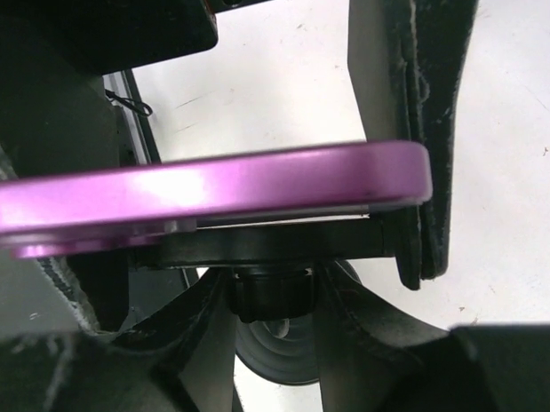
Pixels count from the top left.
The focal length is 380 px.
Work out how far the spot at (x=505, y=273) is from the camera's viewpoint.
Looks like 0.371m.

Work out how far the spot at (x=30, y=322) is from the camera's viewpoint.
Looks like 0.433m.

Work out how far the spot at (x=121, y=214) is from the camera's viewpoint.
Looks like 0.050m.

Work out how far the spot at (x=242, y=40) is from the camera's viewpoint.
Looks like 0.560m.

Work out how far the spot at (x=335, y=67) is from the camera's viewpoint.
Looks like 0.512m.

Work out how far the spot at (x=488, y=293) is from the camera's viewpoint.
Looks like 0.365m.

